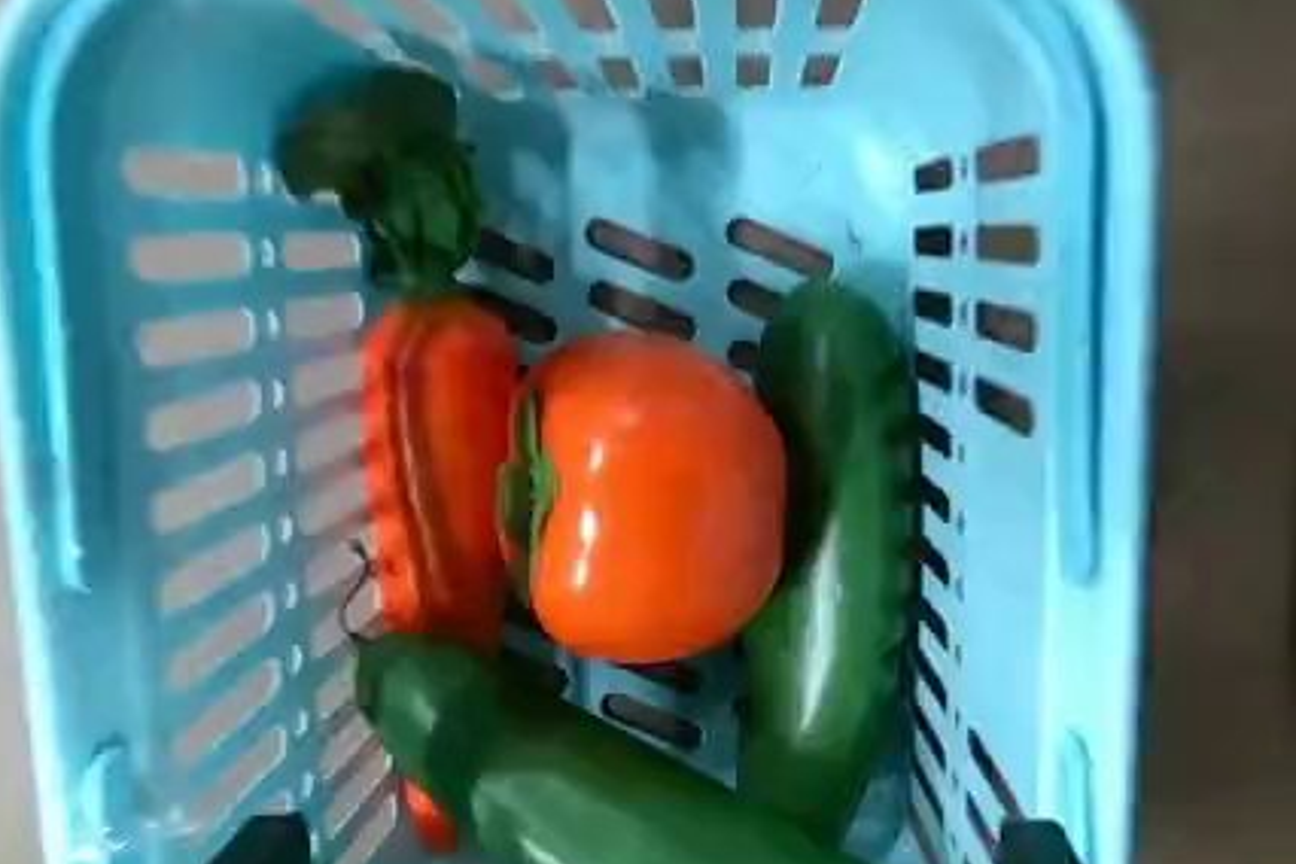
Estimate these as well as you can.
Would getting the carrot at (436, 476) to the basket at (1090, 296) involve moving it closer to the camera or farther from the camera?
(a) farther
(b) closer
(b)
camera frame: the location of the carrot at (436, 476) relative to the tomato at (646, 500), as left/right, up/down, forward/back distances?
(a) 2.3in left, 0.1in up, 1.7in forward
(b) 2.3in right, 0.1in up, 1.7in forward
(a)
When the carrot at (436, 476) is moved to the basket at (1090, 296), does it go right or left in the photo?
(a) left
(b) right
(b)
Is the width of the tomato at (646, 500) larger than 1in?
(a) No
(b) Yes
(b)
Tell me if the tomato at (646, 500) is up or down from the basket at (1090, 296) in this photo.
(a) down
(b) up
(a)
